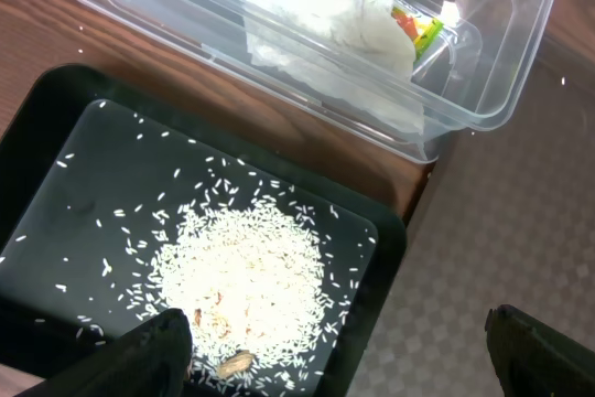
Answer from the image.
end effector aim correction toward the black tray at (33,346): Left by 0.207 meters / down by 0.125 meters.
the black tray forward separation from the gripper tips along the gripper's axis: 0.102 meters.
